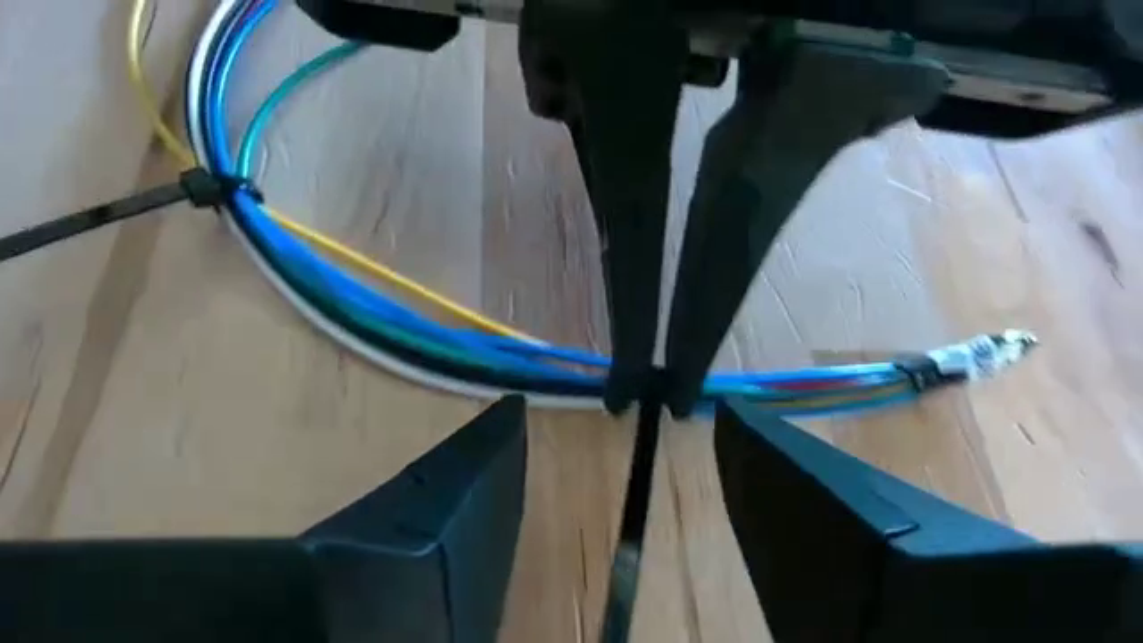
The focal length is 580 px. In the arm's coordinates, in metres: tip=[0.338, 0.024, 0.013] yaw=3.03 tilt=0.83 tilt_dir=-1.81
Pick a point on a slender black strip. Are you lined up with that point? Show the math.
Slender black strip: pixel (636, 502)
Going straight down, the gripper lands at: (605, 451)
Error right in the picture ≈ 0.006 m
Error up in the picture ≈ -0.011 m
Picture right, in the arm's axes = (cos(yaw), sin(yaw)) = (cos(3.03), sin(3.03)) = (-0.994, 0.111)
Picture up, in the arm's axes = (-sin(yaw), cos(yaw)) = (-0.111, -0.994)
Move = error right × picture right + error up × picture up = 0.006 × (-0.994, 0.111) + (-0.011) × (-0.111, -0.994) = (-0.005, 0.012) m
New position = tip + move = (0.338, 0.024) + (-0.005, 0.012) = (0.333, 0.036) m
Distance to move = √((-0.005)² + 0.012²) = 0.013 m
Lined up (within 0.02 m)? 0.013 < 0.02, so yes
